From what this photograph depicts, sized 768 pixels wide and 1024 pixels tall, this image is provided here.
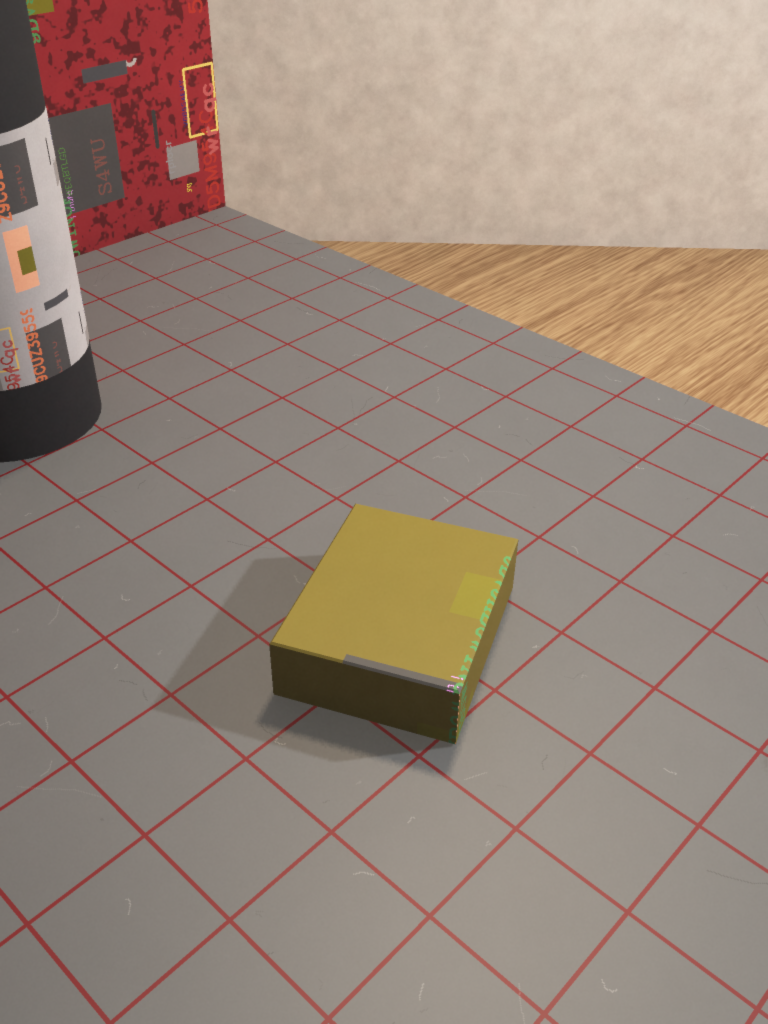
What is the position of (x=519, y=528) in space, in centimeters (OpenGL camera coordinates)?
(6.2, -0.8, -46.3)

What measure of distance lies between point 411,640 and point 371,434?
0.181 m

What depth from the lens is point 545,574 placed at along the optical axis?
17.22 inches

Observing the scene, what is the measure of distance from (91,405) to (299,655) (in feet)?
0.746

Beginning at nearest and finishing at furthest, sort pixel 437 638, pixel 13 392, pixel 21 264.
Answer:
1. pixel 437 638
2. pixel 21 264
3. pixel 13 392

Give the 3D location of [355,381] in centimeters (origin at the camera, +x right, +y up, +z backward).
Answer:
(-1.6, 7.3, -56.6)

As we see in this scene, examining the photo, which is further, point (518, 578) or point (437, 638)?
point (518, 578)

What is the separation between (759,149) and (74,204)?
7.891 feet

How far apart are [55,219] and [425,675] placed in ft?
0.902

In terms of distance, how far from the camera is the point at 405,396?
0.554 meters

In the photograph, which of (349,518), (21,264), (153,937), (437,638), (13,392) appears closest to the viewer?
(153,937)

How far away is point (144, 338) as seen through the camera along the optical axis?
604 millimetres

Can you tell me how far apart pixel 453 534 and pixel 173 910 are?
0.589 feet

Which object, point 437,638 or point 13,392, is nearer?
point 437,638

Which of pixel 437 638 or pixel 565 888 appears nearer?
pixel 565 888

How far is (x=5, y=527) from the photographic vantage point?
18.09 inches

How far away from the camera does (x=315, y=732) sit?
1.204ft

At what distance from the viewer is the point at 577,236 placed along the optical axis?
9.195 ft

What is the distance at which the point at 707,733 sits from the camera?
0.369 metres

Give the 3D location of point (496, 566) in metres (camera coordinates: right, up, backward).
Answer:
(0.044, -0.022, -0.398)

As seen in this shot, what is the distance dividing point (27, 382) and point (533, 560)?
0.252 meters

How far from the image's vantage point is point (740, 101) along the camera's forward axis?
8.445 ft

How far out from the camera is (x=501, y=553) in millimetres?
404
